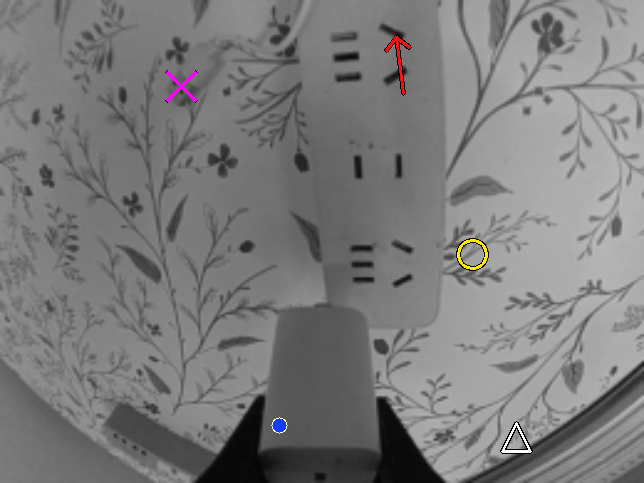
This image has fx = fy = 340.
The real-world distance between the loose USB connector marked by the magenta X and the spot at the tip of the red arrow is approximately 9.1 centimetres.
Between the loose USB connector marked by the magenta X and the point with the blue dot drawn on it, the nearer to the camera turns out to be the point with the blue dot drawn on it.
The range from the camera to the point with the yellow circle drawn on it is 14.0 centimetres.
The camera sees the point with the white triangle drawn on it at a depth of 18.5 centimetres.
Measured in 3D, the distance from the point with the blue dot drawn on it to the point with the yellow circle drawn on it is 11.1 centimetres.
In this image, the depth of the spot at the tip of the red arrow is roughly 8.8 centimetres.
